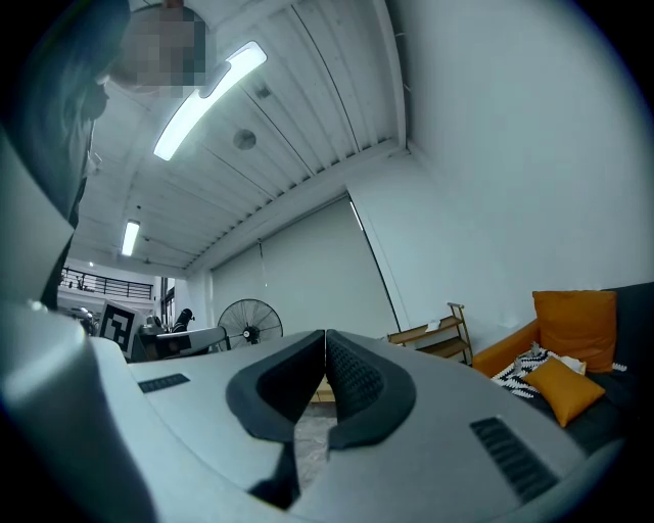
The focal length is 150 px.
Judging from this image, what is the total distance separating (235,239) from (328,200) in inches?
70.96

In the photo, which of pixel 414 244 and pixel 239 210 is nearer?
pixel 414 244

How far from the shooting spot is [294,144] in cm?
152.6

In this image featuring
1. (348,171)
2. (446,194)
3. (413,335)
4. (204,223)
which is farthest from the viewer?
(204,223)

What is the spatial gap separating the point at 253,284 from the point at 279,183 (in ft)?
5.520

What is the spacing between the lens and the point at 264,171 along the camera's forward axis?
1.759m

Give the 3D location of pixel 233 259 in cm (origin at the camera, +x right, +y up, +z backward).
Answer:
(-190.4, -7.8, -289.2)

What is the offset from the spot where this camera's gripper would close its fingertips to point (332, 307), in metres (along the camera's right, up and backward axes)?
(0.084, -0.577, -1.710)

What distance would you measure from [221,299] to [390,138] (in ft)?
13.452

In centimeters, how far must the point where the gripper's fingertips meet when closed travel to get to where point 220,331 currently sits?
20.2

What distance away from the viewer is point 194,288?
3.075m

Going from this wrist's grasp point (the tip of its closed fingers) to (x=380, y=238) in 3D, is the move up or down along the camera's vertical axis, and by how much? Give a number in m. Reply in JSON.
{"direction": "up", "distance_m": 0.247}

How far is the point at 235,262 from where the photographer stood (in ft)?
9.336

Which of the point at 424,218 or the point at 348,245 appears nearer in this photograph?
the point at 424,218

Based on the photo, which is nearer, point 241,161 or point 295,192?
point 241,161

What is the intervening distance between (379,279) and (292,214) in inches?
62.14

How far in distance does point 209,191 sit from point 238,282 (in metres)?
1.669

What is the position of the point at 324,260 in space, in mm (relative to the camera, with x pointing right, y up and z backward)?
(-24, -63, -2017)

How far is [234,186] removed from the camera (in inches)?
71.82

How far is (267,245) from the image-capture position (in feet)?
8.351

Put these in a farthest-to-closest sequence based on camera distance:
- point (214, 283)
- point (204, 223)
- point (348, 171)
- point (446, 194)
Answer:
point (214, 283), point (204, 223), point (348, 171), point (446, 194)

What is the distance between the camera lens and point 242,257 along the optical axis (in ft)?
9.081

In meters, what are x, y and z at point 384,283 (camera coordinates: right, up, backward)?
(0.603, -0.282, -1.522)

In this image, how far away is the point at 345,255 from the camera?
6.270 feet

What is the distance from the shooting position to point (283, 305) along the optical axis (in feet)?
6.945

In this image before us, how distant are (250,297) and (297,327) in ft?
3.480

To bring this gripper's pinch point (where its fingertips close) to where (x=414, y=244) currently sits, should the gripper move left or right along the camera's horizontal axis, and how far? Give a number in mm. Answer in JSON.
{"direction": "right", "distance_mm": 915}
